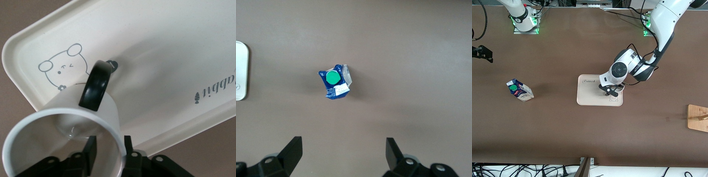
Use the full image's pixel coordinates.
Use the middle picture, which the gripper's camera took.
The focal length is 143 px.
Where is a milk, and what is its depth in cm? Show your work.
Location: (335, 81)
Opposite edges: (332, 68), (342, 97)
Span in the image = √((342 - 332)² + (97 - 68)²) = 31 px
Real span ≈ 7.3 cm
Depth = focal length · real span / span in the image = 143 · 7.3 / 31 = 33.7 cm
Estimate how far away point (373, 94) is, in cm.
54.6
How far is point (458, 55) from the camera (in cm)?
52.7
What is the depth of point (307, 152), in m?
0.581
